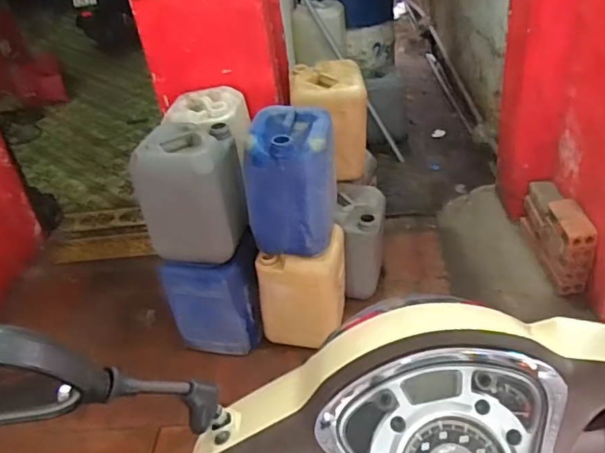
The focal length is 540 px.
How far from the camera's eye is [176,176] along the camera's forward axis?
5.086 feet

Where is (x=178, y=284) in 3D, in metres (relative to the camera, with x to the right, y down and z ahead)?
(-0.391, 0.181, 1.729)

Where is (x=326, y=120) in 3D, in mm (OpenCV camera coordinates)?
(71, -308, 1579)

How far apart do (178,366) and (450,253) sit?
1078 mm

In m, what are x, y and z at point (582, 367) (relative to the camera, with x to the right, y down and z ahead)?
(0.228, 0.114, 0.438)

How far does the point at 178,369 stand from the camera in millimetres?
1877

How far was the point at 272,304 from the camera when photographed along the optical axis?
1815 millimetres

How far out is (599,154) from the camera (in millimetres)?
1714

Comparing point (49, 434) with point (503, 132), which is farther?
point (503, 132)

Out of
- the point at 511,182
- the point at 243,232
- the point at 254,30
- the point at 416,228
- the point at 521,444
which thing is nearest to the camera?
the point at 521,444

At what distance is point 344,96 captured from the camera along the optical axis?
6.039 feet

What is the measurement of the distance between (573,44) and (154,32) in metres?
1.422

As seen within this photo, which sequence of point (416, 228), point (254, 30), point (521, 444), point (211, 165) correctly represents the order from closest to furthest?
point (521, 444) → point (211, 165) → point (254, 30) → point (416, 228)

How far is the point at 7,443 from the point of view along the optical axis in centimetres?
158.7

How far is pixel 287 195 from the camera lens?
4.945 feet

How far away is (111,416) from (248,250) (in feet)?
2.331

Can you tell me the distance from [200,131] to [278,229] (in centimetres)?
36.9

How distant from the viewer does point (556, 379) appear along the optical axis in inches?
17.41

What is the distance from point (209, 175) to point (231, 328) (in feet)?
1.867

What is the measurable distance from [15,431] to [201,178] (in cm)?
89.8

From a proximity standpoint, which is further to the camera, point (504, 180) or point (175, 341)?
point (504, 180)

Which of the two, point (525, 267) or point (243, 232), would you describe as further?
point (525, 267)
